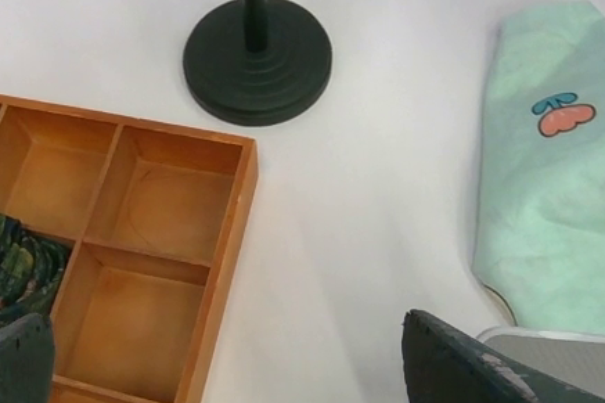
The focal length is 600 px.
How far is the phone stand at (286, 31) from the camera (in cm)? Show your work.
Real span ≈ 9.3 cm
Opposite edges: (214, 8), (330, 46)
Span in the image = √((330 − 214)² + (46 − 8)²) = 122 px
Depth = focal length × real span / span in the image = 600 × 9.3 / 122 = 45.7 cm
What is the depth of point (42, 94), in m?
0.462
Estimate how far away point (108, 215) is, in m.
0.394
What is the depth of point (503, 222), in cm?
36.8
